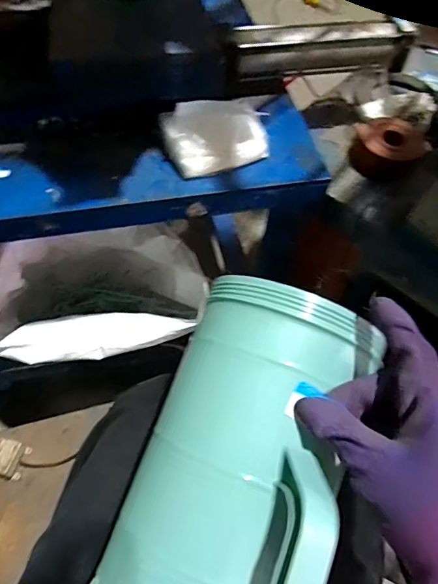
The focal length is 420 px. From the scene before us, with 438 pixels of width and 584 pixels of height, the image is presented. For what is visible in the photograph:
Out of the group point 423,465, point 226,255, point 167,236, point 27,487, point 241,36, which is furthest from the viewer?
point 226,255

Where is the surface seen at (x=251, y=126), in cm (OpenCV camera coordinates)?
(4.1, -21.1, 54.1)

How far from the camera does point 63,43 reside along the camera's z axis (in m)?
0.525

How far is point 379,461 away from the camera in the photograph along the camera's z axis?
0.821 ft

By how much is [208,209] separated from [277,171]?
4.12 inches

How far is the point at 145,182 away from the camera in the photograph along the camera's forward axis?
528 mm

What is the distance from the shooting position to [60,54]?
531 mm

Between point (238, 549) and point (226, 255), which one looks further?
point (226, 255)

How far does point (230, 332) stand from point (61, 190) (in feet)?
1.026

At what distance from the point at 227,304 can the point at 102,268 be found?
722 millimetres

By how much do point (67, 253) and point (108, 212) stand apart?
0.459 m

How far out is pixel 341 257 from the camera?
0.702 meters

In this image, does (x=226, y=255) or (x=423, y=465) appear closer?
(x=423, y=465)

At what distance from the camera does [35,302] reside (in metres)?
0.958

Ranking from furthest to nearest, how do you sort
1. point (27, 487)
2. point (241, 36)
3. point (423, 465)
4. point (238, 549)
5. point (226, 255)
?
point (226, 255) > point (27, 487) > point (241, 36) > point (238, 549) > point (423, 465)

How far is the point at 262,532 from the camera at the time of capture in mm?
274

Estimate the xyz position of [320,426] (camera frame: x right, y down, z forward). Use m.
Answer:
(0.065, 0.086, 0.270)

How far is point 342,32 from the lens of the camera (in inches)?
23.46

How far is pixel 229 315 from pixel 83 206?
0.270m

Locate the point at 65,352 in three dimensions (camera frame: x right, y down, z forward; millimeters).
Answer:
(-255, 100, 705)

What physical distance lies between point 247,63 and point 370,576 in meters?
0.606

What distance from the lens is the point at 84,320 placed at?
2.460 feet

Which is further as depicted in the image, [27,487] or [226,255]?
[226,255]
